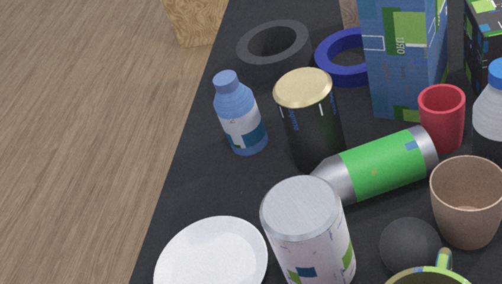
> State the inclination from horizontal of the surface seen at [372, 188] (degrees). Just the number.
83
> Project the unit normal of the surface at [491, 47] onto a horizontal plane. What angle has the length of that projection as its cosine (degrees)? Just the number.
0
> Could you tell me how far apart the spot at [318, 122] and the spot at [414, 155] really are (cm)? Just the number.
10.6
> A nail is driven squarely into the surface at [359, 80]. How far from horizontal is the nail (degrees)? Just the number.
0
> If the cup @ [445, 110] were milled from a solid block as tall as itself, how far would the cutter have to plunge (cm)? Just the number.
6.4
